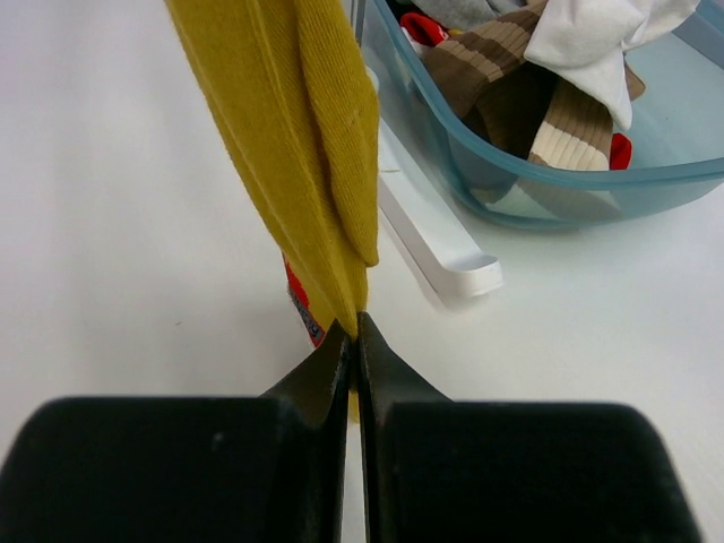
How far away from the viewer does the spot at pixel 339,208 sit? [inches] About 4.1 inches from the camera.
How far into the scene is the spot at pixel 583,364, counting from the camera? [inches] 9.5 inches from the camera.
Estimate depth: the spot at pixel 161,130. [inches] The spot at pixel 161,130 sits about 11.5 inches away.
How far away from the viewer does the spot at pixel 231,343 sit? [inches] Estimated at 8.5 inches.
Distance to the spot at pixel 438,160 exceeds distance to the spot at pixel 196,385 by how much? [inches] 3.5 inches, approximately.
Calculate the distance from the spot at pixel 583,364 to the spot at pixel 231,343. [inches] About 7.3 inches.
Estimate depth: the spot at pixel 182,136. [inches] It's 11.5 inches away.
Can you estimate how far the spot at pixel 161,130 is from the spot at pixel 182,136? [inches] Best guess: 0.6 inches.
